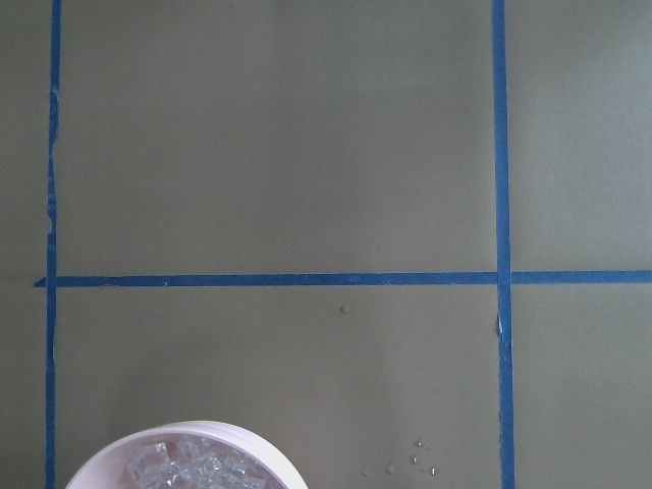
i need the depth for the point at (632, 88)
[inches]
14.6 inches or so.
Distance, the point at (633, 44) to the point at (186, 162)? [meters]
They're about 0.382 meters apart.
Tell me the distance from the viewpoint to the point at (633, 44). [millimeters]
That's 372 millimeters.
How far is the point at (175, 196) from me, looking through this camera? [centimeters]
42.3 centimeters or so.
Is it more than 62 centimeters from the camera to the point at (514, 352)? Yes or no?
No.
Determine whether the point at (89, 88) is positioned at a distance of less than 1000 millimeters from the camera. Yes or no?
Yes.
